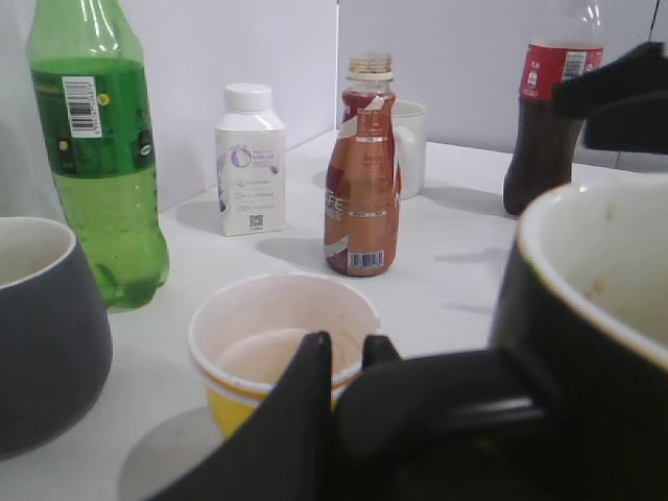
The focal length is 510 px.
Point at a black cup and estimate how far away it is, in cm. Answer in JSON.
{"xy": [54, 326], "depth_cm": 22.8}
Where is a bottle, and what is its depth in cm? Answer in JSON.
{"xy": [85, 49], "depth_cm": 28.0}
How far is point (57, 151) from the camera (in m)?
0.29
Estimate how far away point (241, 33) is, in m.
0.55
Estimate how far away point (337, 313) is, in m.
0.22
